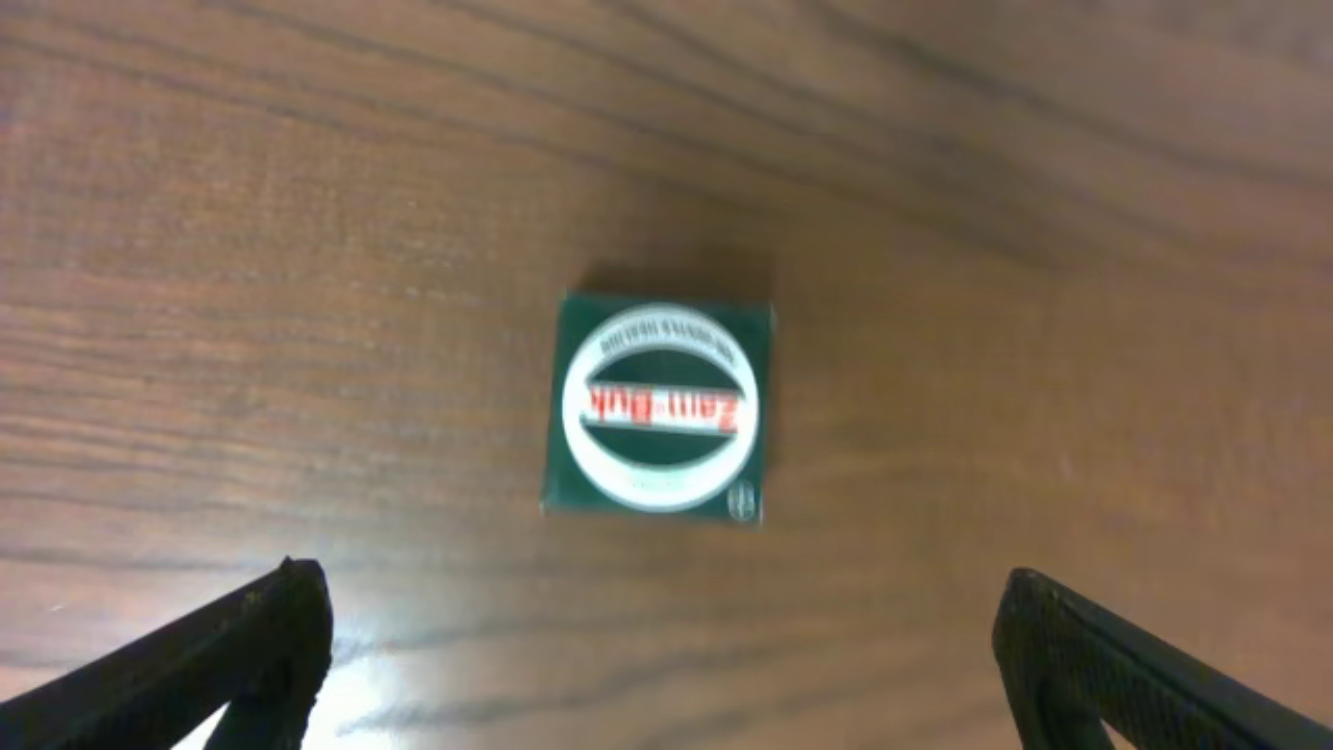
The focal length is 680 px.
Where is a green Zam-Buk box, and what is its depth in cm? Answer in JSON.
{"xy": [659, 392], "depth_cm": 19.1}
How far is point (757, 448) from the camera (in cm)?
19.4
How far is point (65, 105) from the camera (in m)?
0.202
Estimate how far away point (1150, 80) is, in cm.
24.3
